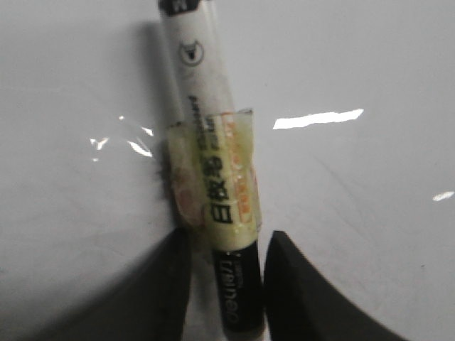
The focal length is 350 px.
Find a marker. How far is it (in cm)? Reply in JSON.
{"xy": [222, 152], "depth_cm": 9.5}
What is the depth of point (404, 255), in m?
0.160
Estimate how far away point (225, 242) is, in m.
0.099
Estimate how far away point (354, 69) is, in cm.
13.5
